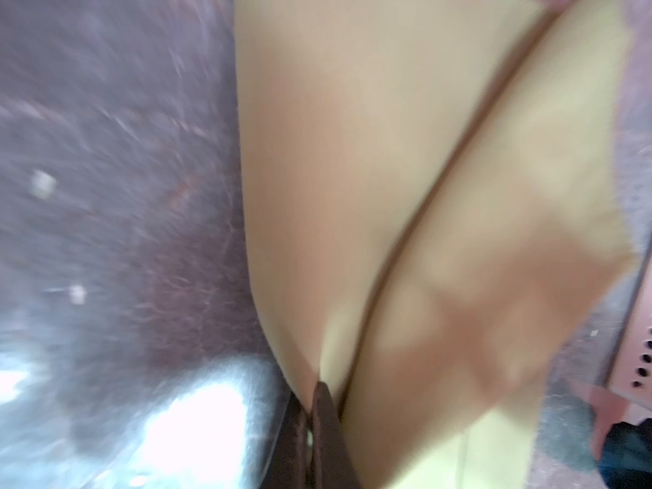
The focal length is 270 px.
Question: what is distance of the surface at (x=54, y=166) to the camera
Answer: 6.9 centimetres

Question: What's the depth to the surface at (x=125, y=348)?
Answer: 8.3 centimetres

Question: camera to the surface at (x=242, y=89) distance pls
Answer: 9.0 centimetres

Question: Quick one: depth of the surface at (x=114, y=229)?
Answer: 7.7 centimetres

Question: From the camera, how far is the surface at (x=51, y=243)?
Answer: 7.0 centimetres

